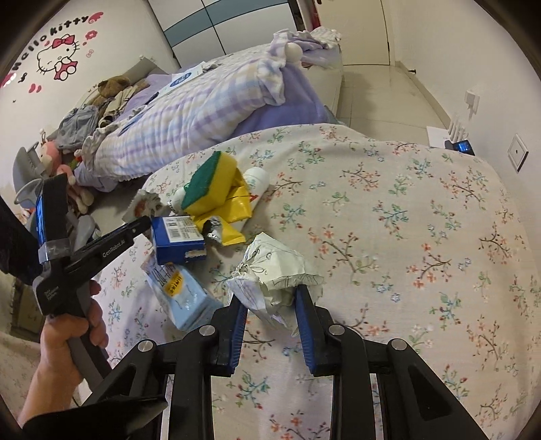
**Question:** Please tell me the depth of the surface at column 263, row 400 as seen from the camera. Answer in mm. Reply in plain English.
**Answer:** The depth is 151 millimeters.

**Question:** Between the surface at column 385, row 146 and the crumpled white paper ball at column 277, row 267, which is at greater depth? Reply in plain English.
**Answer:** Farther: the surface at column 385, row 146

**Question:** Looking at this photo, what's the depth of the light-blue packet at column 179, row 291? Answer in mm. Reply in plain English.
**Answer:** Maybe 201 millimeters.

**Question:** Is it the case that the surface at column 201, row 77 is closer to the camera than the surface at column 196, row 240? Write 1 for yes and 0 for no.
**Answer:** 0

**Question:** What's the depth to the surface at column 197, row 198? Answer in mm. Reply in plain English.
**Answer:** Depth: 218 millimeters.

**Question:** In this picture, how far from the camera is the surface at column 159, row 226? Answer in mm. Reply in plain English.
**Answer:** The depth is 221 millimeters.

